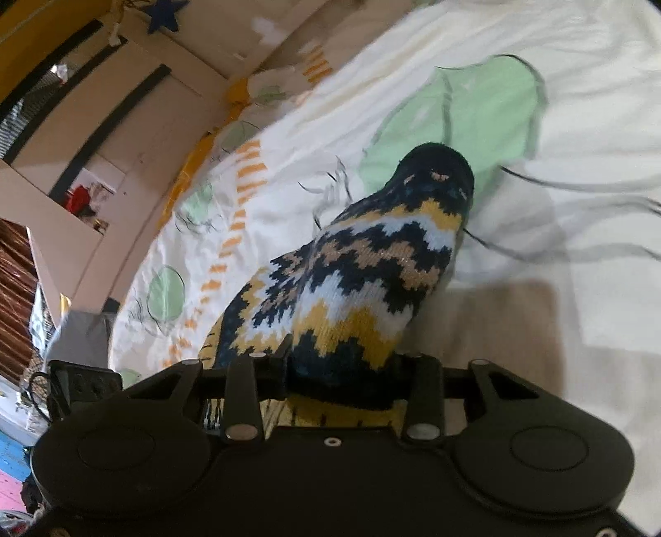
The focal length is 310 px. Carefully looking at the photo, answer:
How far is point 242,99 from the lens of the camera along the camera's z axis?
40.25 inches

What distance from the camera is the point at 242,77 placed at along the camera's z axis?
1.058m

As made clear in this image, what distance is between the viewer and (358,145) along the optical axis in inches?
14.08

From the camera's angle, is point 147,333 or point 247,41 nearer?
point 147,333

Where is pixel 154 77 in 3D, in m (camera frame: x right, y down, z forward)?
(-0.735, -0.807, 0.912)

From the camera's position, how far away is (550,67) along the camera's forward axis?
0.515ft

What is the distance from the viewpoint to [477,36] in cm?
25.3

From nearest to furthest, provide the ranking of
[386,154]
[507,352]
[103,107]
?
[507,352], [386,154], [103,107]

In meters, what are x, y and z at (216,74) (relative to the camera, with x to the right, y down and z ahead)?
(-0.530, -0.902, 1.104)

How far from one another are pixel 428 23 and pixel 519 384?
20.57 inches

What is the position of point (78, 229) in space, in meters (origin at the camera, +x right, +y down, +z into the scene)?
(-0.876, -0.157, 0.782)

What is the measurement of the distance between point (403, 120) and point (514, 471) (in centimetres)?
33.4

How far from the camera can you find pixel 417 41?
37.1 centimetres

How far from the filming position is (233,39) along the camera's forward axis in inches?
37.64

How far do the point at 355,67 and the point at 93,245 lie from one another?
0.972 metres

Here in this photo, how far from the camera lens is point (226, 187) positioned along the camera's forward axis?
68.8 centimetres

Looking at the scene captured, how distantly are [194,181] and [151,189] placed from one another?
291 millimetres

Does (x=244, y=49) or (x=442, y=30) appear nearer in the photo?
(x=442, y=30)

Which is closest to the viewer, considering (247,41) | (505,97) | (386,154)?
(505,97)

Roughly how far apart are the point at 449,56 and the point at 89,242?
1118 millimetres

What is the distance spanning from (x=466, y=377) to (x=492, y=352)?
0.047 m

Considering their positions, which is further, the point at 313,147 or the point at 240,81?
the point at 240,81

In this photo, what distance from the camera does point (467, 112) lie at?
0.220 m
